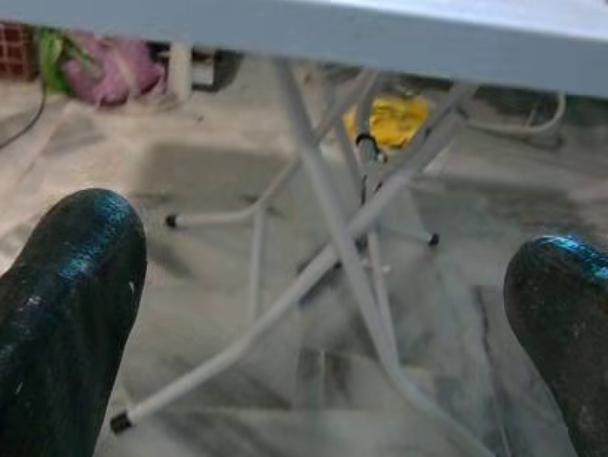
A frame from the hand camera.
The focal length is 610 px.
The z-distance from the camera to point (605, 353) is 7.9 centimeters.
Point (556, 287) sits 9.2 centimeters from the camera.
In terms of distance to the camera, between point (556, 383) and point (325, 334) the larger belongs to point (325, 334).
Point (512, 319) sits 10.6 centimeters from the camera.
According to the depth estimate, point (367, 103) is 99.3 centimeters from the camera.
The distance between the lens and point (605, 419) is 8.0 centimeters.
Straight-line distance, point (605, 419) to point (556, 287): 2.0 centimeters.
